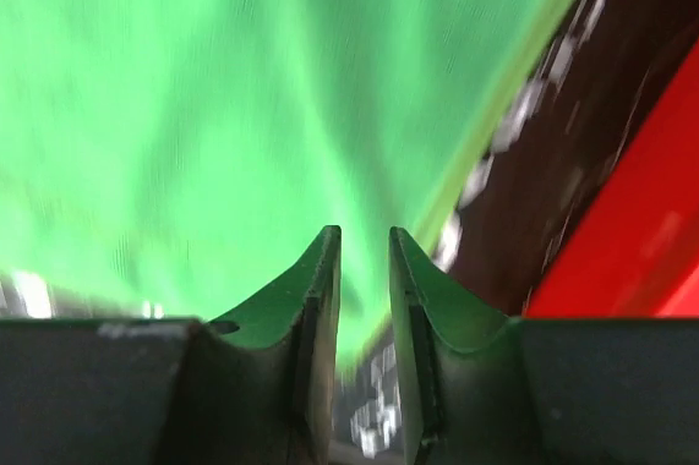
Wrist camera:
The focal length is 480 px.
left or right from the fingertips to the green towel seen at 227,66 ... left
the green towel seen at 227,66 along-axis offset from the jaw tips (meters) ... 0.06
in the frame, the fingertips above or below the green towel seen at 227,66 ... below
